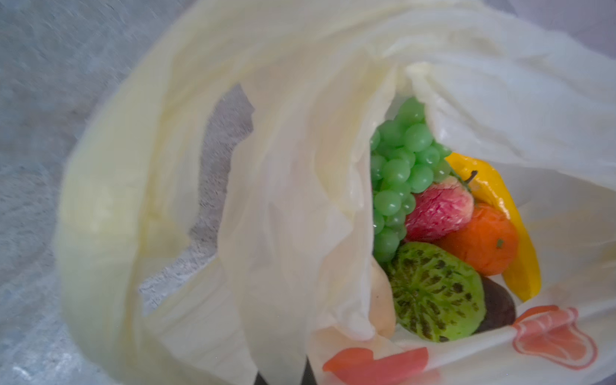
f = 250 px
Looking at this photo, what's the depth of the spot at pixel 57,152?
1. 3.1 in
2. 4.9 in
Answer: 2.
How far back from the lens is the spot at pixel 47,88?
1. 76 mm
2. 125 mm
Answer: 2.
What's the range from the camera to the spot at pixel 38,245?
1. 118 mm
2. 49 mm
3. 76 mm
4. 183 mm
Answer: 1.
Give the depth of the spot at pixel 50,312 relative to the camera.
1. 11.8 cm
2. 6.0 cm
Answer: 1.
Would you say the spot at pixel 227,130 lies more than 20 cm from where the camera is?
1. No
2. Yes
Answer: 1.
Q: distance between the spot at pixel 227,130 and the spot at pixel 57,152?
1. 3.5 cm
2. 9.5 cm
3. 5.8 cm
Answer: 2.
